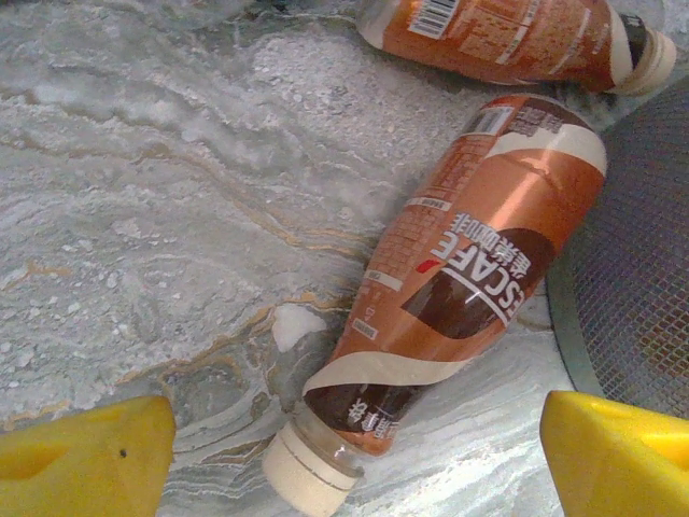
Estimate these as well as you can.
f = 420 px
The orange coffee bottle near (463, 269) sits 134 millimeters from the camera.
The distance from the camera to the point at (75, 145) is 165 millimeters.
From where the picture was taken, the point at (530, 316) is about 202 millimeters away.
